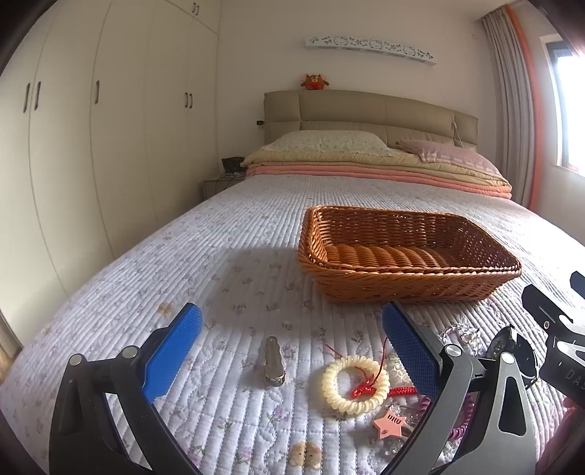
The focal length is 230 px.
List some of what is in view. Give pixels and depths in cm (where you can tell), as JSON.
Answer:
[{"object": "empty wicker basket", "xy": [406, 255], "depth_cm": 28.9}, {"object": "silver hair clip", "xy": [271, 361], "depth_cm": 15.9}, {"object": "pink star clip", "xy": [389, 428]}, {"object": "cream spiral hair tie", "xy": [354, 383]}]

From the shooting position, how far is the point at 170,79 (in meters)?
1.06

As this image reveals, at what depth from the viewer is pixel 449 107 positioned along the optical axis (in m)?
1.37

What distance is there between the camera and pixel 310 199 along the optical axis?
0.64m

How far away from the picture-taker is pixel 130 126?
2.828 ft

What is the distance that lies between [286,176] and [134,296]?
0.92m

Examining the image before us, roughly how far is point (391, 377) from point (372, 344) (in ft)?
0.13

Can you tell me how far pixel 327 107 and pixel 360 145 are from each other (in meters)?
0.64

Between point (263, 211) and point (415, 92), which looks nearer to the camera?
point (263, 211)

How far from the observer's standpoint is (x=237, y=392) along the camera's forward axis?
0.451ft

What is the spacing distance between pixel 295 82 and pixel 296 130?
1.633ft

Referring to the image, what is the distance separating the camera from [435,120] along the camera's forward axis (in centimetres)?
134.7

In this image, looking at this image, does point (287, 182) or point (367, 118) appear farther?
point (367, 118)

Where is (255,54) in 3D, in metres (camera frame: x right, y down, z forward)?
(-0.335, -1.667, 1.468)

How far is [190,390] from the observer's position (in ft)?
0.44

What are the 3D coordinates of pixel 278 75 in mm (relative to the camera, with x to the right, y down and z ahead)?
(-122, -1420, 1542)

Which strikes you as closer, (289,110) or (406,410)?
(406,410)

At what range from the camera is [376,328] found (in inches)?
7.73
